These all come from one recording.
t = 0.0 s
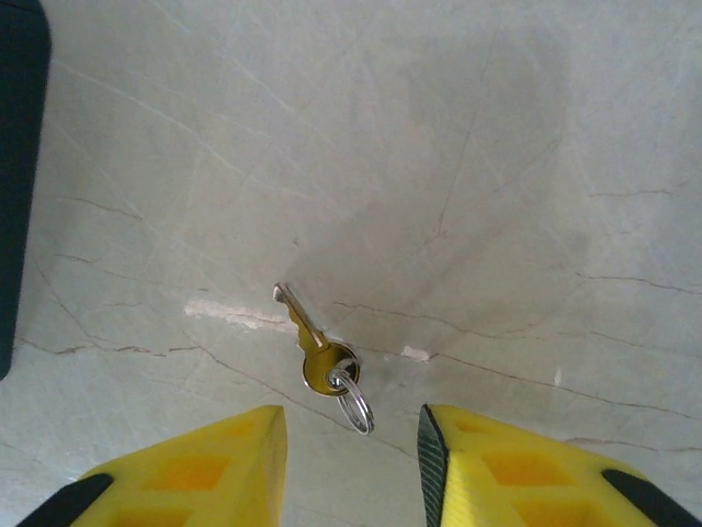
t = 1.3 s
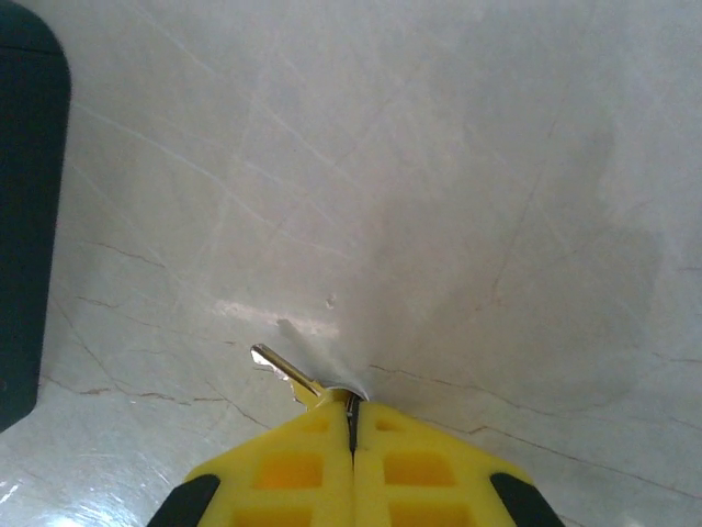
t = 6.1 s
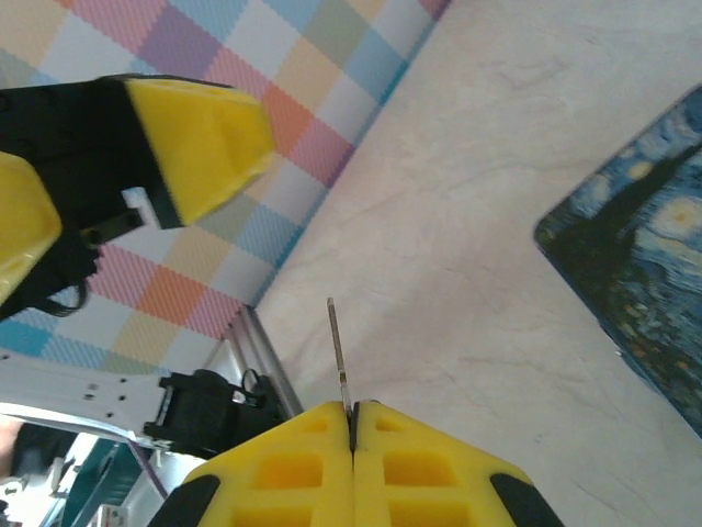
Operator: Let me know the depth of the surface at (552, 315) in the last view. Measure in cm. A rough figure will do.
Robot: About 33 cm.
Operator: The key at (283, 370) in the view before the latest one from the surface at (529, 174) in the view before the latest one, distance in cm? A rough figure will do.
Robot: About 6 cm.
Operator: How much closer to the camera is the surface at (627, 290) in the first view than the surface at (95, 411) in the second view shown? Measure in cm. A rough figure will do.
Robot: 5 cm.
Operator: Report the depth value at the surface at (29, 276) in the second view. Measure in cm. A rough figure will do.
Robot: About 11 cm.
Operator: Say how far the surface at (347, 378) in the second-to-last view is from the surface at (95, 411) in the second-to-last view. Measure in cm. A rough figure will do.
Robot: About 8 cm.
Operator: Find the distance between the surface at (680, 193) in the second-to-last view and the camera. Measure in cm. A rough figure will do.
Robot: About 6 cm.
